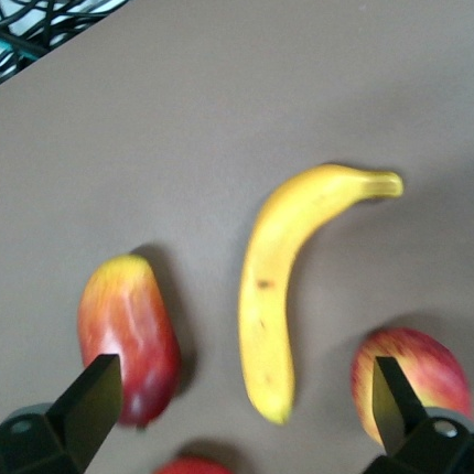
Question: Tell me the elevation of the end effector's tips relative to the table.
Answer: 15 centimeters

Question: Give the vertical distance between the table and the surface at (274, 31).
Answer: 0 centimeters

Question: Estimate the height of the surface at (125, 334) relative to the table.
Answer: 5 centimeters

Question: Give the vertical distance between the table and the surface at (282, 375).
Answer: 3 centimeters

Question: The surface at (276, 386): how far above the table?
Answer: 3 centimeters

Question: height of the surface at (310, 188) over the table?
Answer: 3 centimeters

